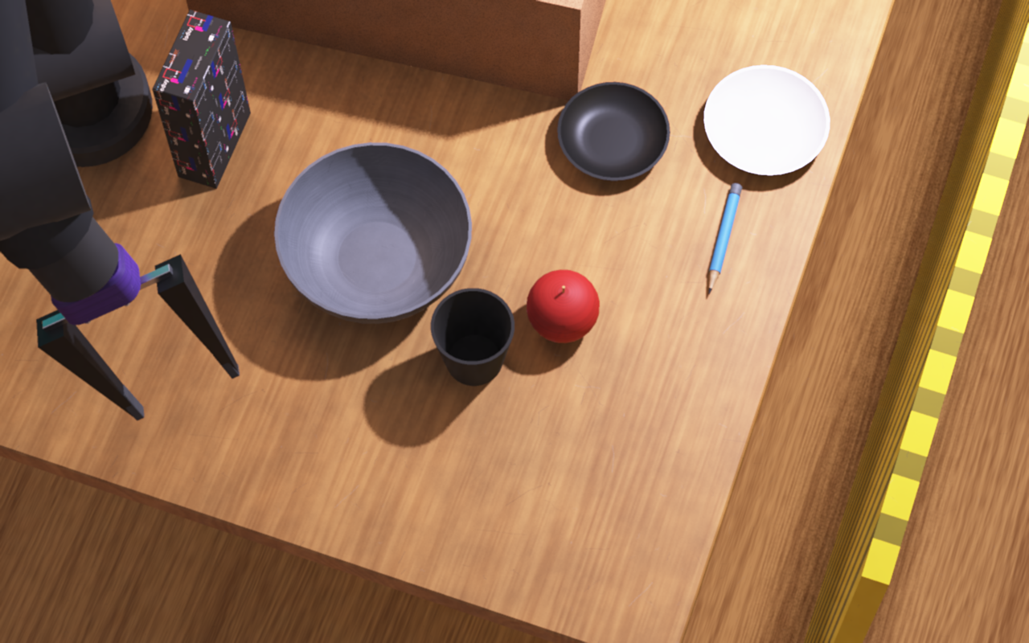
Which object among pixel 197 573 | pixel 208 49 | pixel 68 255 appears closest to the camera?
pixel 68 255

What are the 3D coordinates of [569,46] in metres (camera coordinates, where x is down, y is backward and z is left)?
(-0.261, -2.177, -0.052)

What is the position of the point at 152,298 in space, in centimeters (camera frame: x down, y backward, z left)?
(-2.2, -218.4, 34.4)

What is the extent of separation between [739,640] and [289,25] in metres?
1.143

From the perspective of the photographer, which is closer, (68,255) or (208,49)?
(68,255)

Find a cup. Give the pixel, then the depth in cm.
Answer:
(473,334), 216.1 cm

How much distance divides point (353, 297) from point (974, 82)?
147.3 centimetres

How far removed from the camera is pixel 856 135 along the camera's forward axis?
10.884ft

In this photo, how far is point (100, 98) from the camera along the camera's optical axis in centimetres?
219.3

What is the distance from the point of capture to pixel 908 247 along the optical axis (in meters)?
3.242

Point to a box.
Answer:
(202,99)

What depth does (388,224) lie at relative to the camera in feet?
7.251

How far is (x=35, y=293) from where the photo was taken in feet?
7.173

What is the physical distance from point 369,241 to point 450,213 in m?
0.084

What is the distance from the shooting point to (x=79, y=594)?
303.9 centimetres

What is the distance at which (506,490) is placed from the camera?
210.1 centimetres

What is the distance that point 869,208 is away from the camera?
128.67 inches

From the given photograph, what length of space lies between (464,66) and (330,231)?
8.49 inches

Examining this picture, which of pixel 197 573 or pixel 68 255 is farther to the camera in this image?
pixel 197 573
